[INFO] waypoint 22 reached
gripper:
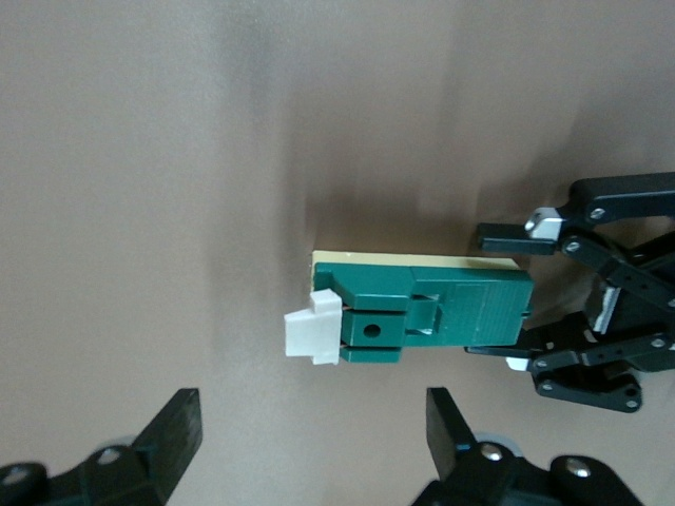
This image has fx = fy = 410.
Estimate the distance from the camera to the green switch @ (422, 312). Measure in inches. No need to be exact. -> Around 8 in
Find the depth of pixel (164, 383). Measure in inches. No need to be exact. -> Around 10 in
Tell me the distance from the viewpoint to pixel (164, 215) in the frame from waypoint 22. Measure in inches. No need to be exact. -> Around 8 in
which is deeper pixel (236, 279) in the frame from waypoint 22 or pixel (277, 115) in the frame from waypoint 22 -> Pixel (236, 279) in the frame from waypoint 22
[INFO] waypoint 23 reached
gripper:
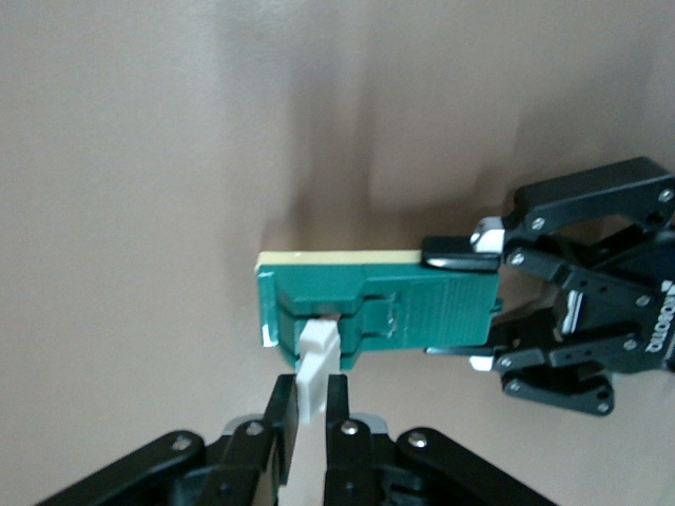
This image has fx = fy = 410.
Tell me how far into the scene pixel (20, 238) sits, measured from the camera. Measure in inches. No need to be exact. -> Around 8 in
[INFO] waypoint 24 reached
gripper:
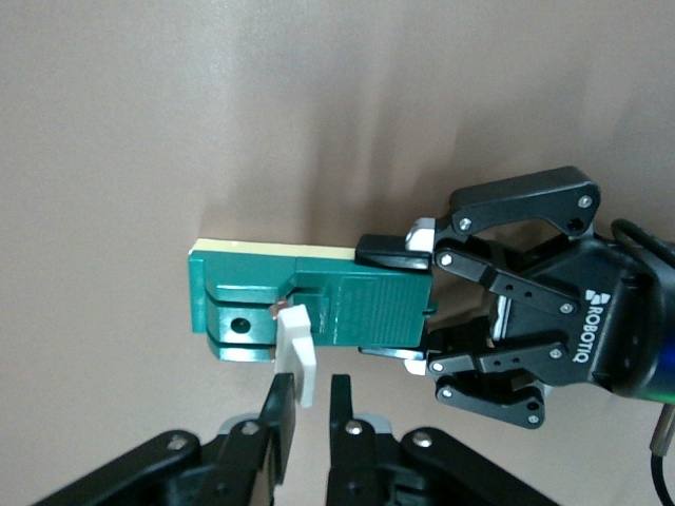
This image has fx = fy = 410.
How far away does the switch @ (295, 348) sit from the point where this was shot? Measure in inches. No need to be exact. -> Around 6 in
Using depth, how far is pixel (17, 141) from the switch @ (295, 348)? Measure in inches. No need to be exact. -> Around 7 in
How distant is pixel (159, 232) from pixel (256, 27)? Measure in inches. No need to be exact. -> Around 4 in
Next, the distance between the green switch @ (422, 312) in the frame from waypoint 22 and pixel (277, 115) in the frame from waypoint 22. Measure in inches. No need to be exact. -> Around 5 in
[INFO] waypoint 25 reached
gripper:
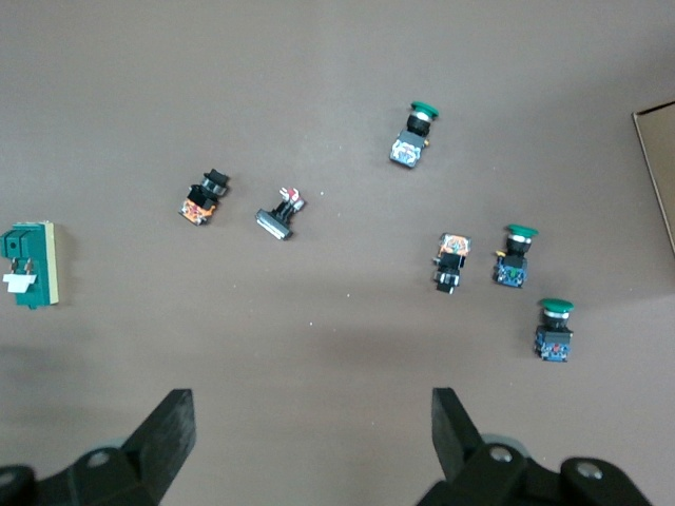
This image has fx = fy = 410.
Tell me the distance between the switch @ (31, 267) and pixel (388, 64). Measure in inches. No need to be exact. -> Around 22 in
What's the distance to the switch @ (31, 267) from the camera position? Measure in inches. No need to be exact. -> Around 23 in
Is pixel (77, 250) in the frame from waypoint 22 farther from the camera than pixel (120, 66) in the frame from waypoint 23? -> Yes
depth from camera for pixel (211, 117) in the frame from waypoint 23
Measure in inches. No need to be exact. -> Around 7 in
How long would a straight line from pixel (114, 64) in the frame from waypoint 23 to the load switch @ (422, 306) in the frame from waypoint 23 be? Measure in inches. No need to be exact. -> Around 7 in
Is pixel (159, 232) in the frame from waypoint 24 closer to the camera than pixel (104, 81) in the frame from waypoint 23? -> No
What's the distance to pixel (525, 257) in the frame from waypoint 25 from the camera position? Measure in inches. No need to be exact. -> Around 21 in
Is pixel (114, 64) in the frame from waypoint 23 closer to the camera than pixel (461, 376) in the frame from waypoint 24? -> Yes
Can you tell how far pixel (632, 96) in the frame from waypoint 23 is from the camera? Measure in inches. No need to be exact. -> Around 8 in
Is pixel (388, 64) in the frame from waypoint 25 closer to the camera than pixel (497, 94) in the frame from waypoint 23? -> No
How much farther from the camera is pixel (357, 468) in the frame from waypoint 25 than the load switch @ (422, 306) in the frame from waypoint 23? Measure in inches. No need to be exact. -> 16 in
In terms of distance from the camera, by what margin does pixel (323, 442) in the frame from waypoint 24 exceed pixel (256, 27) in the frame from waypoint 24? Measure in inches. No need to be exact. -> Around 4 in
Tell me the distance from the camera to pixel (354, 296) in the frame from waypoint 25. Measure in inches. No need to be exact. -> Around 22 in
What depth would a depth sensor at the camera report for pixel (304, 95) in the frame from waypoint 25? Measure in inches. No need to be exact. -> Around 22 in
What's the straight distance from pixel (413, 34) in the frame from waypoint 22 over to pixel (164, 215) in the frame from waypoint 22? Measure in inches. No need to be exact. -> Around 6 in
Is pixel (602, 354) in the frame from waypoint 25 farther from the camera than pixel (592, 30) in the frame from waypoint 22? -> Yes
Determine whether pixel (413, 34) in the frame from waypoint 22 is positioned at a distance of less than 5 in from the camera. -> No
